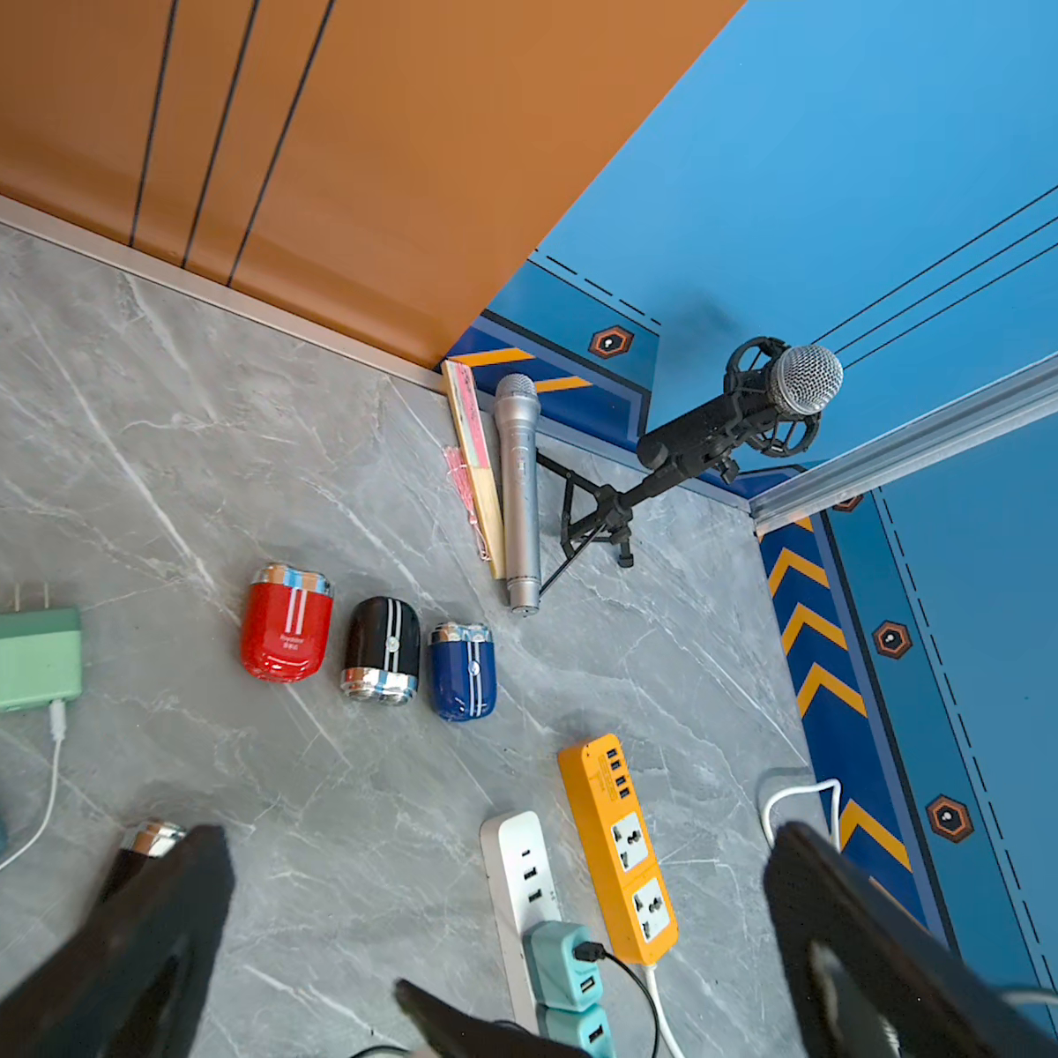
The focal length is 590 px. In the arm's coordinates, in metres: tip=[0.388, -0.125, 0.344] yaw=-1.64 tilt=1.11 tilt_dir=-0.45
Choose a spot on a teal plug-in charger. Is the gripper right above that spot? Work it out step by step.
Teal plug-in charger: pixel (561, 968)
Going straight down, the gripper lands at: (149, 869)
Error right in the image ≈ 0.240 m
Error up in the image ≈ -0.054 m
Image right, in the arm's axes = (cos(yaw), sin(yaw)) = (cos(-1.64), sin(-1.64)) = (-0.069, -0.998)
Image up, in the arm's axes = (-sin(yaw), cos(yaw)) = (0.998, -0.069)
Move = error right * image right + error up * image up = 0.240 * (-0.069, -0.998) + (-0.054) * (0.998, -0.069) = (-0.070, -0.236) m
Goal = tip + move = (0.388, -0.125) + (-0.070, -0.236) = (0.318, -0.361) m
Length of the move = sqrt((-0.070)^2 + (-0.236)^2) = 0.246 m
Lined up (within 0.02 m)? 0.246 >= 0.02, so no
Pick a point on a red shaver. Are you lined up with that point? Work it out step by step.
Red shaver: pixel (286, 623)
Going straight down, the gripper lands at: (149, 869)
Error right in the image ≈ 0.040 m
Error up in the image ≈ 0.130 m
Image right, in the arm's axes = (cos(yaw), sin(yaw)) = (cos(-1.64), sin(-1.64)) = (-0.069, -0.998)
Image up, in the arm's axes = (-sin(yaw), cos(yaw)) = (0.998, -0.069)
Move = error right * image right + error up * image up = 0.040 * (-0.069, -0.998) + 0.130 * (0.998, -0.069) = (0.127, -0.049) m
Goal = tip + move = (0.388, -0.125) + (0.127, -0.049) = (0.515, -0.174) m
Length of the move = sqrt(0.127^2 + (-0.049)^2) = 0.136 m
Lined up (within 0.02 m)? 0.136 >= 0.02, so no
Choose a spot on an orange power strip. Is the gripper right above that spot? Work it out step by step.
Orange power strip: pixel (620, 851)
Going straight down, the gripper lands at: (149, 869)
Error right in the image ≈ 0.336 m
Error up in the image ≈ 0.011 m
Image right, in the arm's axes = (cos(yaw), sin(yaw)) = (cos(-1.64), sin(-1.64)) = (-0.069, -0.998)
Image up, in the arm's axes = (-sin(yaw), cos(yaw)) = (0.998, -0.069)
Move = error right * image right + error up * image up = 0.336 * (-0.069, -0.998) + 0.011 * (0.998, -0.069) = (-0.012, -0.336) m
Goal = tip + move = (0.388, -0.125) + (-0.012, -0.336) = (0.376, -0.461) m
Length of the move = sqrt((-0.012)^2 + (-0.336)^2) = 0.336 m
Lined up (within 0.02 m)? 0.336 >= 0.02, so no
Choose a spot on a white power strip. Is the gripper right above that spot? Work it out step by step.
White power strip: pixel (525, 880)
Going straight down, the gripper lands at: (149, 869)
Error right in the image ≈ 0.241 m
Error up in the image ≈ -0.007 m
Image right, in the arm's axes = (cos(yaw), sin(yaw)) = (cos(-1.64), sin(-1.64)) = (-0.069, -0.998)
Image up, in the arm's axes = (-sin(yaw), cos(yaw)) = (0.998, -0.069)
Move = error right * image right + error up * image up = 0.241 * (-0.069, -0.998) + (-0.007) * (0.998, -0.069) = (-0.024, -0.240) m
Goal = tip + move = (0.388, -0.125) + (-0.024, -0.240) = (0.364, -0.365) m
Length of the move = sqrt((-0.024)^2 + (-0.240)^2) = 0.241 m
Lined up (within 0.02 m)? 0.241 >= 0.02, so no
